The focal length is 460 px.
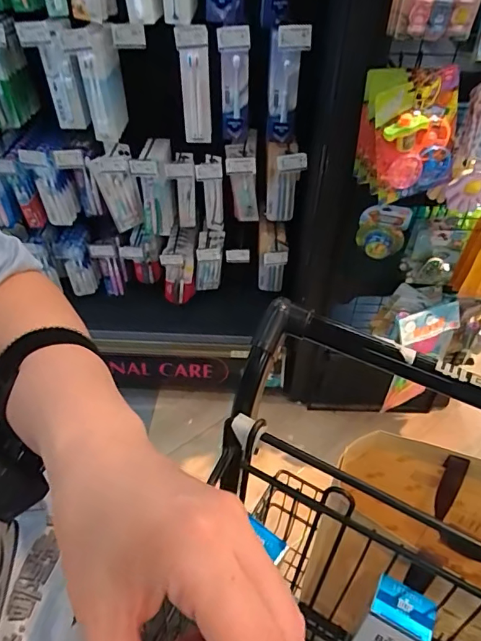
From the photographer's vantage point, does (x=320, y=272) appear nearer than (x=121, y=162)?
No

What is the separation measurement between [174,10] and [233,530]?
1123 mm

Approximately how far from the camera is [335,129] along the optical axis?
110.0 cm

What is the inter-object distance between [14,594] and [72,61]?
3.817 feet

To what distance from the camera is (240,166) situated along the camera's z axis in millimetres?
1171

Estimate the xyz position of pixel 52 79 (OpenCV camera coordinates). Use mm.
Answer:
(-481, -619, 1176)

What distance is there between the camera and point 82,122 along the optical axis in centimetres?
123.4

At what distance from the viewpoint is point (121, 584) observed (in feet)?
0.55

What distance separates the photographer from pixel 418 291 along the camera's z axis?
49.03 inches

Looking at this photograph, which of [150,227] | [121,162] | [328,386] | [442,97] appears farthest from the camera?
[328,386]

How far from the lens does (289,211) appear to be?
55.89 inches

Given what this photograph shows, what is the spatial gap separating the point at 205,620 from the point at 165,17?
3.822 feet

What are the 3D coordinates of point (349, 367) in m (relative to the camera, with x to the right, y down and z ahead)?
(0.350, 0.150, 1.469)

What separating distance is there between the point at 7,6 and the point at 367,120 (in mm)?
853

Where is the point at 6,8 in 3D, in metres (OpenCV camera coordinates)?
(-0.530, -0.707, 1.039)

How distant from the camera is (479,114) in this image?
87.9 cm

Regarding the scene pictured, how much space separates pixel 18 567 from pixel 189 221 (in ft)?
4.08

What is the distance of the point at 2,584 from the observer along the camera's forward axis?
11.73 inches

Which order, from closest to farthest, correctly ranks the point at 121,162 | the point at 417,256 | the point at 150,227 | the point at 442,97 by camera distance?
the point at 442,97 → the point at 417,256 → the point at 121,162 → the point at 150,227

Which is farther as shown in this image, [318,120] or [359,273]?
[359,273]

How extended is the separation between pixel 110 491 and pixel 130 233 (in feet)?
4.63

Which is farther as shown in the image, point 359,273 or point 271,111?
point 359,273

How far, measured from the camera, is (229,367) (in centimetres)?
157.4
